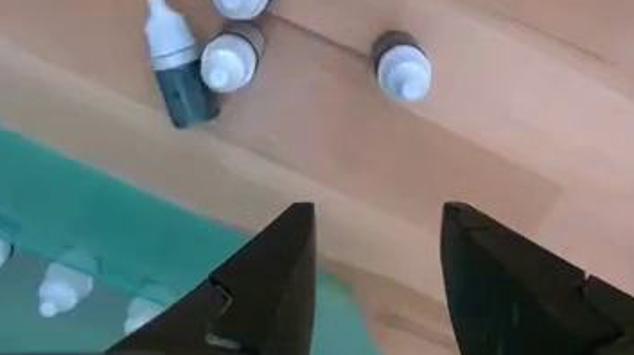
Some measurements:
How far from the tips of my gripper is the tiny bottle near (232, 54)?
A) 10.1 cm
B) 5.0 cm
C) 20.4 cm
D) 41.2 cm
A)
